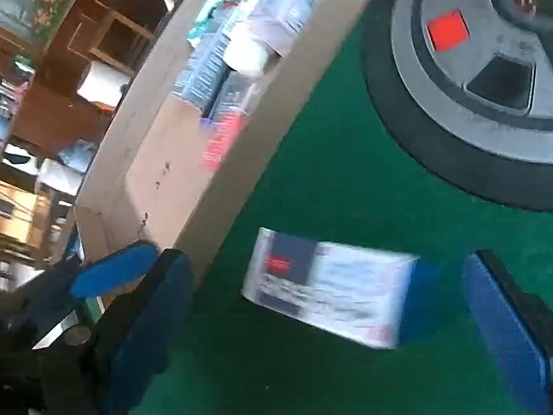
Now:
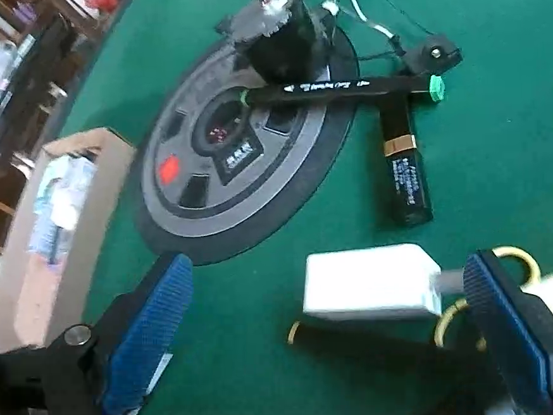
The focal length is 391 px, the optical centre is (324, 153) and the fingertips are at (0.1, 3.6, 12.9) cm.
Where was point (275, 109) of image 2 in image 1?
out of view
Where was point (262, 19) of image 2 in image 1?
out of view
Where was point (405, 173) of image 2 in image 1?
out of view
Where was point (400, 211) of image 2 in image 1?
out of view
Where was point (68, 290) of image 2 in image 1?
[234, 172]
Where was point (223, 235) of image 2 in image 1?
out of view
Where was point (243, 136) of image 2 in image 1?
out of view
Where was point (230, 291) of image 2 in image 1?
out of view
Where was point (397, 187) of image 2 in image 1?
out of view
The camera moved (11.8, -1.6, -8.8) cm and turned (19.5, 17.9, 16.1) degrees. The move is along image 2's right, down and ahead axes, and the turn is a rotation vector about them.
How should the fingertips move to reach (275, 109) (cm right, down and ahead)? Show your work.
In image 1: out of view, so can't triangulate
Estimated depth: about 27.4 cm
Right of the camera = (x - centre x) * depth / focal length = (275 - 324) * 27.4 / 391 = -3.4 cm
Down from the camera = (y - centre y) * depth / focal length = (109 - 153) * 27.4 / 391 = -3.1 cm
From the fingertips = (right, down, depth) - fingertips = (-3.4, -3.1, 27.4) - (0.1, 3.6, 12.9) = (-3.5, -6.7, 14.5) cm
Between the fingers? no
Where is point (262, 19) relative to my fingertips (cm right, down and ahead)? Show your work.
In image 1: out of view, so can't triangulate
Estimated depth: about 24.1 cm
Right of the camera: about -4.1 cm
Down from the camera: about -8.7 cm
From the fingertips = (right, down, depth) - fingertips = (-4.1, -8.7, 24.1) - (0.1, 3.6, 12.9) = (-4.2, -12.3, 11.2) cm
Between the fingers? no
